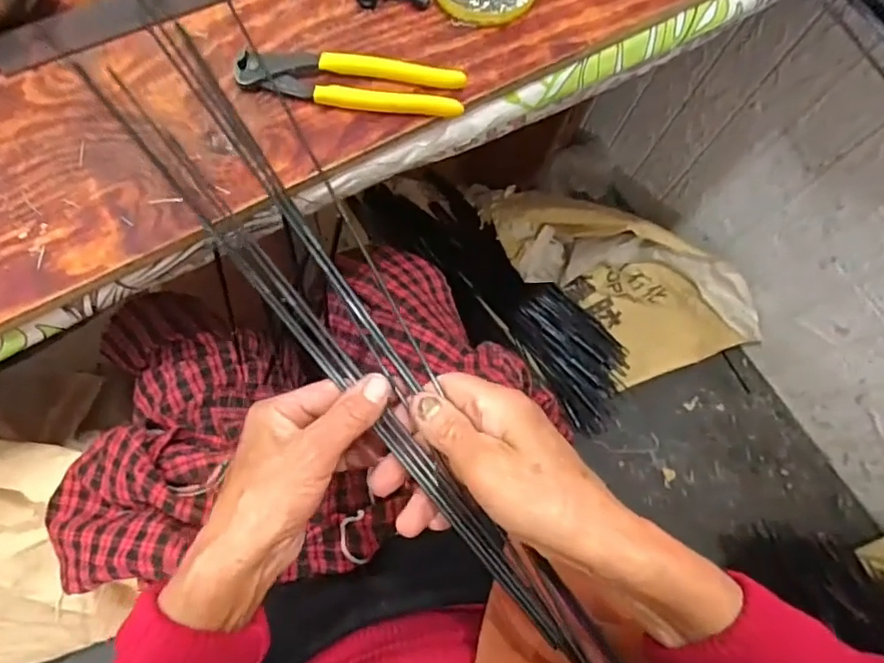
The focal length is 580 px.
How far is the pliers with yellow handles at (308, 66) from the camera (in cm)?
42.3
